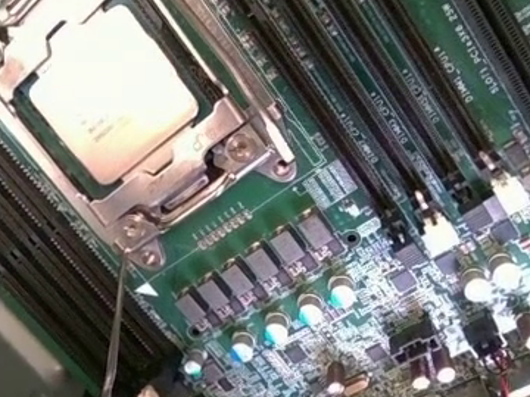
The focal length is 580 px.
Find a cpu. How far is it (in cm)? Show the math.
Location: (111, 90)
Endpoints: (60, 30), (153, 148)
Apparent size = sqrt((153 - 60)**2 + (148 - 30)**2) = 150 px
Real size ~ 4.3 cm
Depth = focal length * real size / apparent size = 580 * 4.3 / 150 = 16.6 cm
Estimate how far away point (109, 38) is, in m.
0.168
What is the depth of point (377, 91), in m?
0.164
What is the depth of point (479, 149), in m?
0.165
